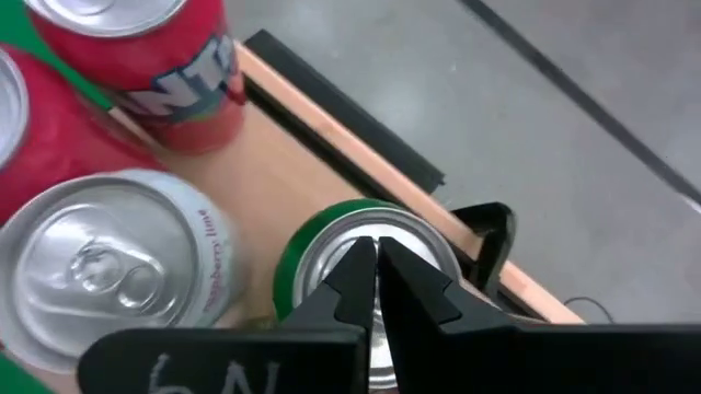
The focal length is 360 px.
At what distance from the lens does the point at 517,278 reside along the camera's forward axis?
0.29m

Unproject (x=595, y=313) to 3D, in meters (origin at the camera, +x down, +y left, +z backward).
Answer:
(0.403, -0.832, -1.183)

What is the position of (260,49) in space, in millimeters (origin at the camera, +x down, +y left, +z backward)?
(-261, 160, -637)

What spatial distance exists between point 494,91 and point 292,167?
49.21 inches

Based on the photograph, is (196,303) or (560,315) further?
(560,315)

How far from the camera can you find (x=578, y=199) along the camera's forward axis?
4.131 ft

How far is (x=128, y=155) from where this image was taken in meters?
0.14

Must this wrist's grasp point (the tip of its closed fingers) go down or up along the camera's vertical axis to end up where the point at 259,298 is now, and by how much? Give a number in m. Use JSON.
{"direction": "down", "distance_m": 0.046}

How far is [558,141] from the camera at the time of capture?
4.242 feet

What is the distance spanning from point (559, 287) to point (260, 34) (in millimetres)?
1184

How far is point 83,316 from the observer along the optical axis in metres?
0.09

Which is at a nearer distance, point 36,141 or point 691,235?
point 36,141

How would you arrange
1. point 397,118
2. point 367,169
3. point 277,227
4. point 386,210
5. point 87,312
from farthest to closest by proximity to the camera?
point 397,118 > point 367,169 > point 277,227 > point 386,210 > point 87,312

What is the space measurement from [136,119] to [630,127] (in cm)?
170.6

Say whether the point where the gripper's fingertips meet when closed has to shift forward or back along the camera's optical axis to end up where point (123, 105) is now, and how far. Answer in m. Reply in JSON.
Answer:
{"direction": "forward", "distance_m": 0.031}

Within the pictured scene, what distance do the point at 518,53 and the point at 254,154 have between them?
4.633 feet

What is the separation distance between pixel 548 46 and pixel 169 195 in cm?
162.0

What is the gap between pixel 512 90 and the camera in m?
1.30

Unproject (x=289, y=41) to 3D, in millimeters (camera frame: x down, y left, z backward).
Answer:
(-519, 201, -1195)

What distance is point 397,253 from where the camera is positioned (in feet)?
0.30

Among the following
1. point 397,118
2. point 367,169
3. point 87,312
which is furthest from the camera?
point 397,118

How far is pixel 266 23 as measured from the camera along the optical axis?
1194mm

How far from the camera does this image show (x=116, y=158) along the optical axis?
13.4cm

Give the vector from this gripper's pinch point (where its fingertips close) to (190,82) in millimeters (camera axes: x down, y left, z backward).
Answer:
(-63, 73, -30)

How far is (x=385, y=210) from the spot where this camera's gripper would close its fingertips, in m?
0.02

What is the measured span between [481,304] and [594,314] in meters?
1.43

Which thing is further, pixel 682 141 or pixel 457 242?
pixel 682 141
